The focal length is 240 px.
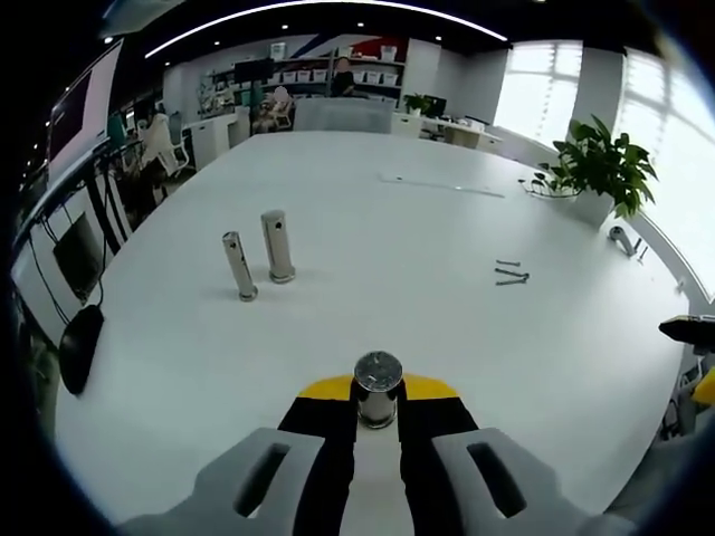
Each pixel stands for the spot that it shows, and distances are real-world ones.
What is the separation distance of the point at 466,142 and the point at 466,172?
2.95 meters

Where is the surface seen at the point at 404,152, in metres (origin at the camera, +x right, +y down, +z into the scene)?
(0.097, -0.360, 0.638)

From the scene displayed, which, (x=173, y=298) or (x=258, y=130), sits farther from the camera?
(x=258, y=130)

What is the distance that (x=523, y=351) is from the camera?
6.85 inches

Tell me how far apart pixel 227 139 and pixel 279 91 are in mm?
2122

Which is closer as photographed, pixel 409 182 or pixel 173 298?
pixel 173 298

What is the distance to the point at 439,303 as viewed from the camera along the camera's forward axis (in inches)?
8.26

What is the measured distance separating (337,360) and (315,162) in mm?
462

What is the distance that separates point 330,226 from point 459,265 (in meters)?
0.16

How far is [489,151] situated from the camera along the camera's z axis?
260.6 cm

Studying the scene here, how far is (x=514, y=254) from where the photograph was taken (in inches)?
11.48

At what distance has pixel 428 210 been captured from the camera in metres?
0.35

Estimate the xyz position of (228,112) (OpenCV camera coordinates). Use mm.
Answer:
(-2610, -2902, 2929)

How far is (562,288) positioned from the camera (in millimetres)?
247

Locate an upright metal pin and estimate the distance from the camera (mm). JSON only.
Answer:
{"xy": [378, 389], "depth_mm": 87}

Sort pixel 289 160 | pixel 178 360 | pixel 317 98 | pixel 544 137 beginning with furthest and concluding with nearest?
pixel 544 137 > pixel 317 98 > pixel 289 160 > pixel 178 360

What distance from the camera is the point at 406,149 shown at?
0.68m

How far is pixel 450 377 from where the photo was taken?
155 mm
